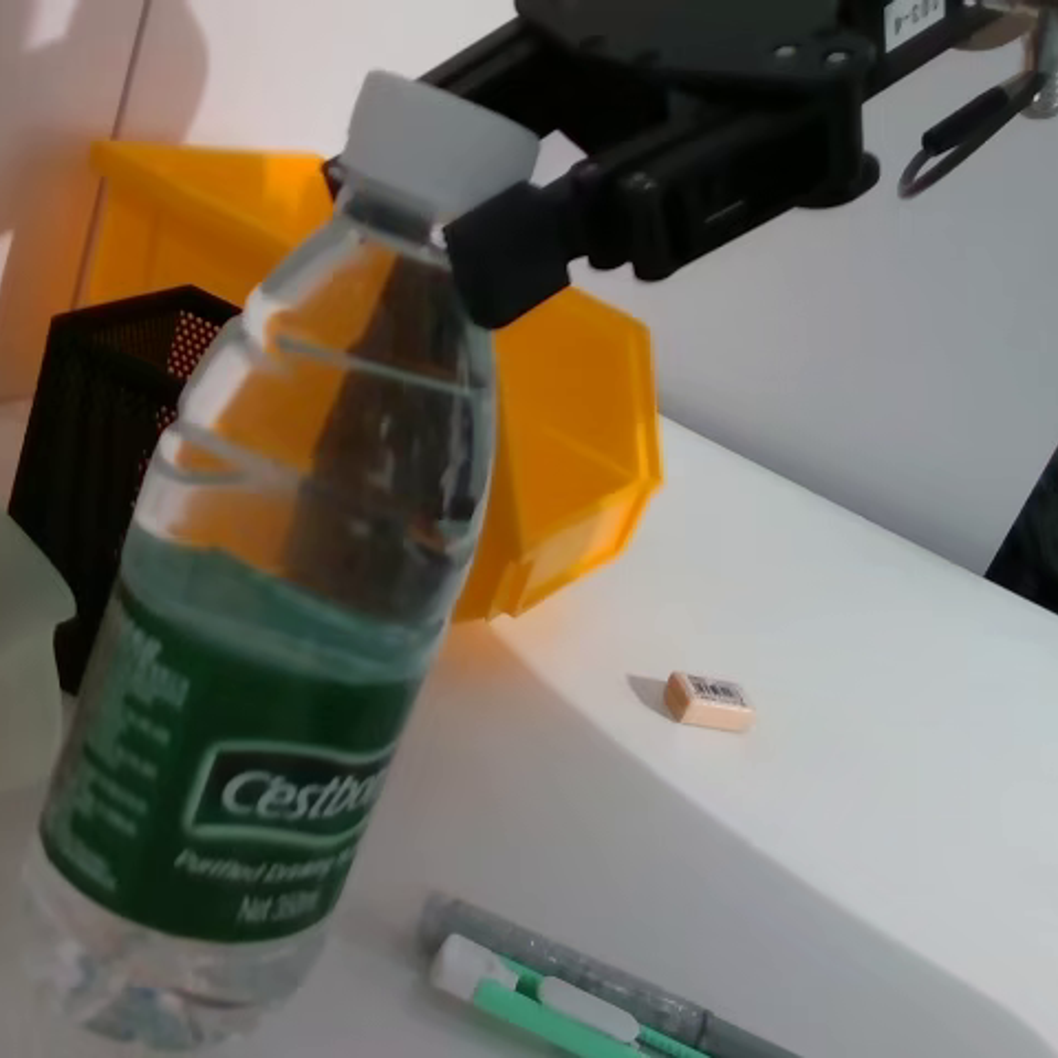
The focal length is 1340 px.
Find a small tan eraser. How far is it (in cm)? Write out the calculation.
Pixel: (706, 704)
Opposite edges: (667, 695), (751, 711)
Apparent span = √((751 − 667)² + (711 − 695)²) = 86 px
Physical span ≈ 3.4 cm
Depth = focal length × physical span ÷ apparent span = 1340 × 3.4 ÷ 86 = 53.0 cm
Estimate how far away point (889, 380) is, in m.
0.862
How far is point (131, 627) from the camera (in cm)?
21.8
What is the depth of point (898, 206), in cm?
83.0
